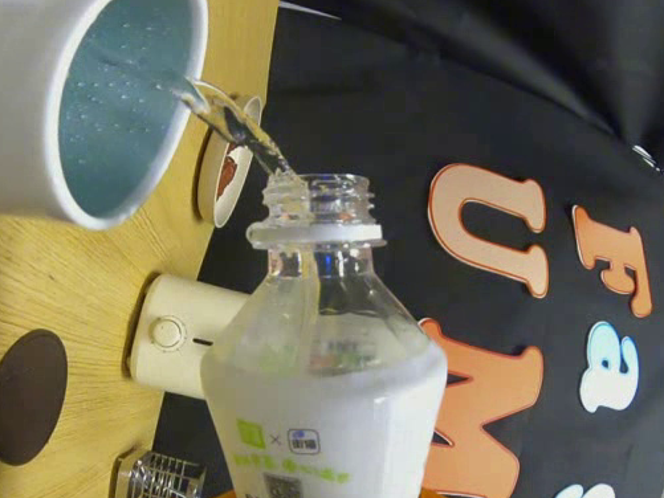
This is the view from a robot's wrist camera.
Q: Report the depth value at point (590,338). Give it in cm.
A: It's roughly 83.7 centimeters from the lens.
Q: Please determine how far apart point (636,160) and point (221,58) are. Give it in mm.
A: That's roughly 1438 millimeters.
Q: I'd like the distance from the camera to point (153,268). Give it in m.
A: Depth: 0.383 meters.
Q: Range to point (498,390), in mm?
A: The camera is 711 millimeters from point (498,390).
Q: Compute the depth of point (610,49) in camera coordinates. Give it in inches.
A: Somewhere near 34.5 inches.
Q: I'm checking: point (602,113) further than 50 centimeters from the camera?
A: Yes.
